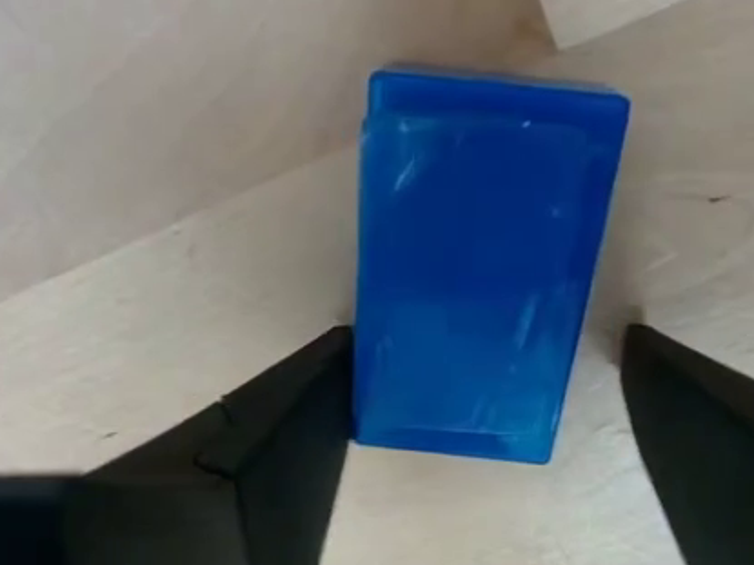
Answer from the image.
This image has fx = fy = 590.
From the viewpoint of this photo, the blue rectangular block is eight centimetres away.
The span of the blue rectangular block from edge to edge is three centimetres.
